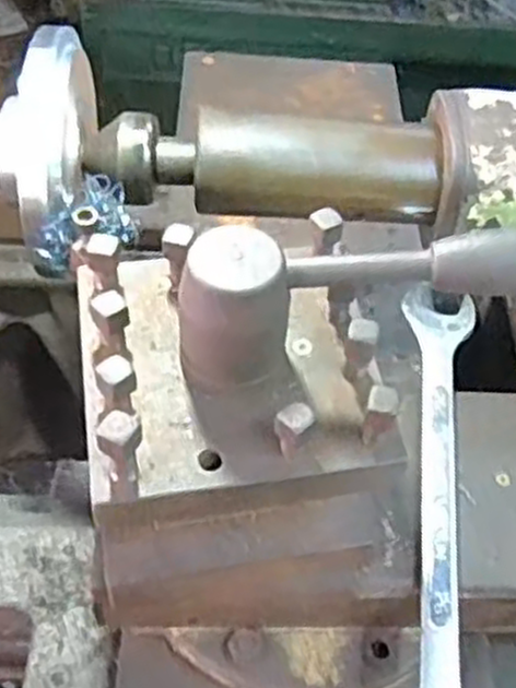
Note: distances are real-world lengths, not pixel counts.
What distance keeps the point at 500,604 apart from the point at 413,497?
0.244 feet

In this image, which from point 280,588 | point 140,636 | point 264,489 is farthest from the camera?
point 140,636

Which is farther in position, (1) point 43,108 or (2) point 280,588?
(1) point 43,108

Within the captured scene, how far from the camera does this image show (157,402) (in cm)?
40.8

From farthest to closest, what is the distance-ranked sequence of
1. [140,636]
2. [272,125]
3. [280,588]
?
1. [272,125]
2. [140,636]
3. [280,588]

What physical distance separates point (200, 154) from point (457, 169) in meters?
0.17

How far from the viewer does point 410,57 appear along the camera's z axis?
80.99 inches

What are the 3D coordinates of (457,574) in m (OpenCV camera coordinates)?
(0.110, 0.127, 0.481)

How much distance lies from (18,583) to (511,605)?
31.6 centimetres

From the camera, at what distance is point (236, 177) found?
0.57 meters

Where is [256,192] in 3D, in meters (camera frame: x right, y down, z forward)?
(-0.001, -0.099, 0.571)

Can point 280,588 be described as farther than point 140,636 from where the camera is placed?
No

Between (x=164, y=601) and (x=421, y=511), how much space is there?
0.497ft

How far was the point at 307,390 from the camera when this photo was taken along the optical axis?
418mm

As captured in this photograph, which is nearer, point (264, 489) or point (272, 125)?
point (264, 489)

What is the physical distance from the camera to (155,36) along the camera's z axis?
2003 millimetres

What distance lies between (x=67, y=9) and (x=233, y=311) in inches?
70.95

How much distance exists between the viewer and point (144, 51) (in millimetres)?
2014

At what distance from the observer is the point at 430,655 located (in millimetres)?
451

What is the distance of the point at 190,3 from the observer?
1964 mm

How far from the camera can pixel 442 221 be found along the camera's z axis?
574 millimetres

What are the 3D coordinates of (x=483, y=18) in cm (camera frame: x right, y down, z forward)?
(55.4, -80.2, 209.5)

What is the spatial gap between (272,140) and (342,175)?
0.05 m
